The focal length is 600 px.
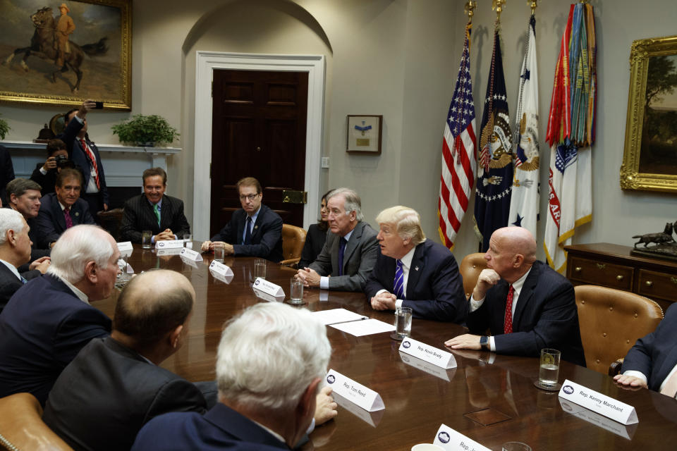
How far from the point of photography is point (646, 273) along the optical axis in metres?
4.19

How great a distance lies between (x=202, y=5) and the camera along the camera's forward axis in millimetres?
6906

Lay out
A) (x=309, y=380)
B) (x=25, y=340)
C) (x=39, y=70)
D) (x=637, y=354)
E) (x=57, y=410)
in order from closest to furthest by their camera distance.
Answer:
(x=309, y=380) → (x=57, y=410) → (x=25, y=340) → (x=637, y=354) → (x=39, y=70)

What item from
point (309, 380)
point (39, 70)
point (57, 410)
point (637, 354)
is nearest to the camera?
point (309, 380)

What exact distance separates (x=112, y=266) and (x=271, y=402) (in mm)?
1366

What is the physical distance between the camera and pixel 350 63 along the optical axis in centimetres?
661

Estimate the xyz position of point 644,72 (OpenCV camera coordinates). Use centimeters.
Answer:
(242, -121, 470)

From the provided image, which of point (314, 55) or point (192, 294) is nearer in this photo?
point (192, 294)

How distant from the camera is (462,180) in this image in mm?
6055

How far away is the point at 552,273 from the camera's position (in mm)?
2660

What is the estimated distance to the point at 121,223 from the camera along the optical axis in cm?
497

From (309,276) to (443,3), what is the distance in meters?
4.19

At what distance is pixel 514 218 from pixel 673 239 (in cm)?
136

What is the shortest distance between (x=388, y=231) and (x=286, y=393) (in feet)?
6.87

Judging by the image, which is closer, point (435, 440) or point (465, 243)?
point (435, 440)

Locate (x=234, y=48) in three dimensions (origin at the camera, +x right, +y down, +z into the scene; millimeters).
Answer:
(-1253, -2129, 7172)

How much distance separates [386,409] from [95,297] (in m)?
1.21

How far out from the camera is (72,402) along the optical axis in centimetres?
147

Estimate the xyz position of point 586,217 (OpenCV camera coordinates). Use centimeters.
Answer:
(213, -7, 512)

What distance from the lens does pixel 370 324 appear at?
2.71 meters

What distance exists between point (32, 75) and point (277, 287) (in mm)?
4738

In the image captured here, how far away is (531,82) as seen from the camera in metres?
5.43

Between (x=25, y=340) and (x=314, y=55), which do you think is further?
(x=314, y=55)
